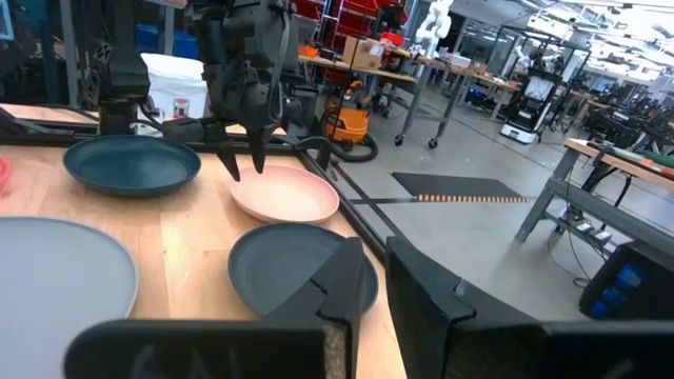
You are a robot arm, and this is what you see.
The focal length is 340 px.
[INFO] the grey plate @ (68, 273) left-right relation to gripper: left
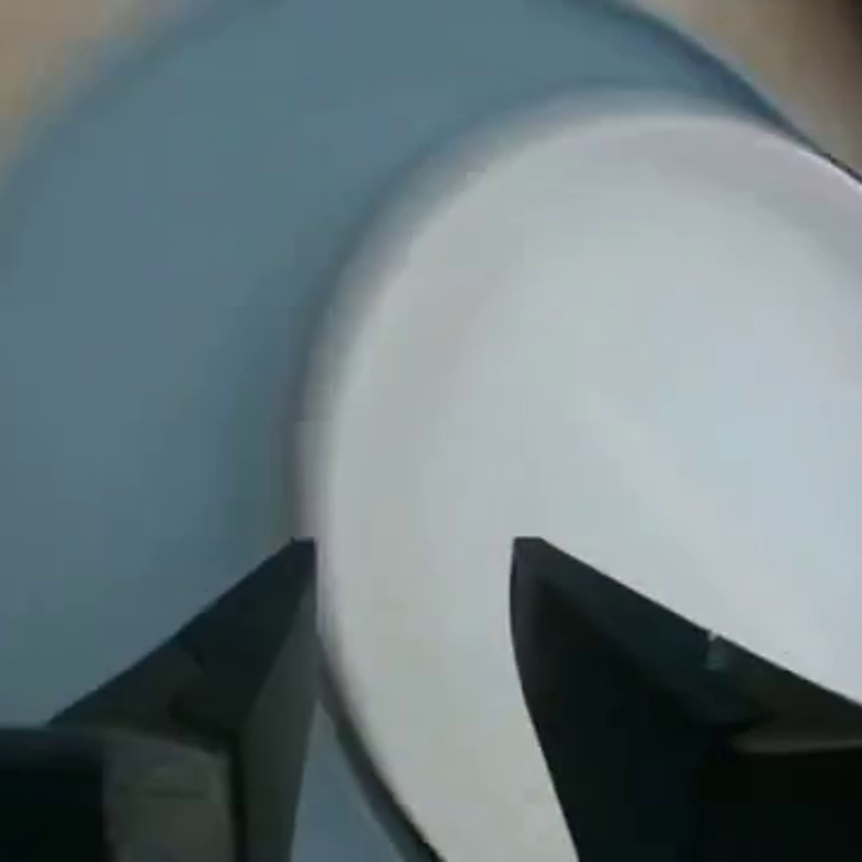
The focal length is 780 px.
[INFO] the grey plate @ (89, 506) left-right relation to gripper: left
